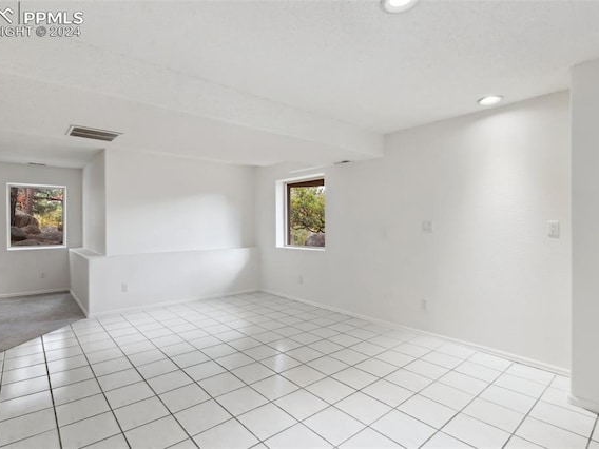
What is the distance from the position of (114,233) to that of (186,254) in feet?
3.63

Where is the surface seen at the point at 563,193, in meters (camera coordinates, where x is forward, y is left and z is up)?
(2.91, -2.25, 0.27)

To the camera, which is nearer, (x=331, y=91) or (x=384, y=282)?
(x=331, y=91)

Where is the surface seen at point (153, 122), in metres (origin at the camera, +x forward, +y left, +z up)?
(2.82, 1.26, 0.88)

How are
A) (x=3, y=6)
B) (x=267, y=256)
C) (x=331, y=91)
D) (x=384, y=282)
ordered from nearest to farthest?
(x=3, y=6) < (x=331, y=91) < (x=384, y=282) < (x=267, y=256)

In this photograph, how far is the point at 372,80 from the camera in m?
2.69

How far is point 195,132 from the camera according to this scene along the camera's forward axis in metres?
3.14

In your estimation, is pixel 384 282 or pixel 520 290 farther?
pixel 384 282

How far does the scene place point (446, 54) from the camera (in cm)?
230

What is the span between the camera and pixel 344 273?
480cm

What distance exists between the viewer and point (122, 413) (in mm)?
2222

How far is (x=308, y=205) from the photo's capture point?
19.0 feet

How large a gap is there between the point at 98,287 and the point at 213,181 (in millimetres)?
2478

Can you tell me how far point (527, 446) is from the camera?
1.99 meters

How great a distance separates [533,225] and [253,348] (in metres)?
2.91

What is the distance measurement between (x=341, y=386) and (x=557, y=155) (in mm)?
2689

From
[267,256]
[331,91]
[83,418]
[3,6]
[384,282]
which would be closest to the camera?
[3,6]

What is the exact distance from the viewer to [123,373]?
282 cm

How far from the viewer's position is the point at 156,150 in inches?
157

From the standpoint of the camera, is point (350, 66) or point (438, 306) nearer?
point (350, 66)

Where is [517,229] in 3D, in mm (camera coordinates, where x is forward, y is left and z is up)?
(3179, -2036, -44)

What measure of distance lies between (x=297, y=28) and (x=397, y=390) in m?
2.65

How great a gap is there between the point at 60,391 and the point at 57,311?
2895 millimetres
